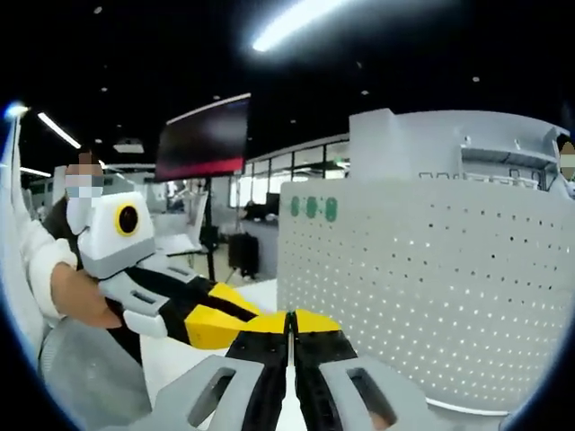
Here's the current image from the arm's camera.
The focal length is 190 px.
Camera distance of point (163, 203) in centimetres? Return JSON.

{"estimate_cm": 422}

In this picture, how far from the camera is point (170, 123) in centimetres? Return JSON.

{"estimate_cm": 77}

does point (379, 176) exceed 100 cm in distance from the camera
Return JSON.

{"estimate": true}

What's the camera depth reading for point (224, 224) in centimetres? Return JSON.

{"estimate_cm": 459}

